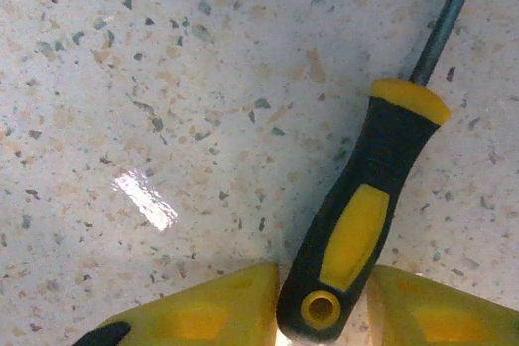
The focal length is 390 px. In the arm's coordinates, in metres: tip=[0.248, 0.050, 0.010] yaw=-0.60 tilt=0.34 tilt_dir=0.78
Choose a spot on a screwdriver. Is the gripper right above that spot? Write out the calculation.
Screwdriver: at (342, 243)
Spot straight below the gripper: (322, 285)
Error right in the picture ≈ 0.003 m
Error up in the picture ≈ 0.015 m
Picture right, in the arm's axes = (cos(yaw), sin(yaw)) = (cos(-0.60), sin(-0.60)) = (0.825, -0.565)
Picture up, in the arm's axes = (-sin(yaw), cos(yaw)) = (0.565, 0.825)
Move = error right × picture right + error up × picture up = 0.003 × (0.825, -0.565) + 0.015 × (0.565, 0.825) = (0.011, 0.011) m
Target = tip + move = (0.248, 0.050) + (0.011, 0.011) = (0.259, 0.061) m
Distance to move = √(0.011² + 0.011²) = 0.016 m
Lined up (within 0.02 m)? 0.016 < 0.02, so yes
